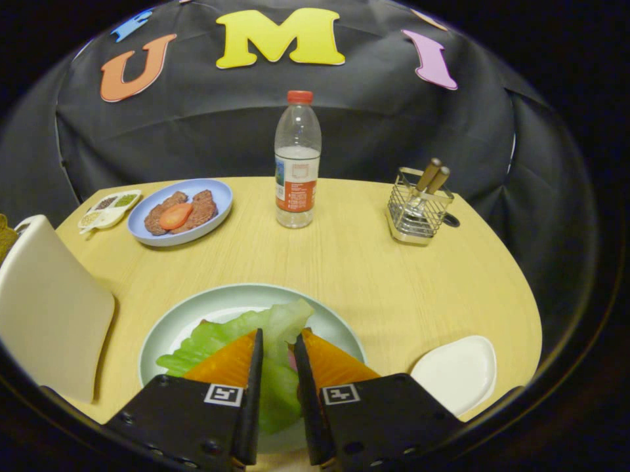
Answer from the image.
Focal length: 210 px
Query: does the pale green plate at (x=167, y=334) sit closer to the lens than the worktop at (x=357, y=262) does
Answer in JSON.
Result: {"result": true}
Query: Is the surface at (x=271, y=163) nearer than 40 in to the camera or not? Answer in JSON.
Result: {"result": true}
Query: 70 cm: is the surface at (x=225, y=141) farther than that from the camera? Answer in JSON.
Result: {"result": false}
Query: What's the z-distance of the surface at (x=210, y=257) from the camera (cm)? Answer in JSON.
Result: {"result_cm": 26.6}
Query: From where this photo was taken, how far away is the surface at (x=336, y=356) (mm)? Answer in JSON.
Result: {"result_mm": 101}
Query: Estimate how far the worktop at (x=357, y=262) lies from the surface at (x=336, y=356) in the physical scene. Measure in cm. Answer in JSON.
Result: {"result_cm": 19.7}
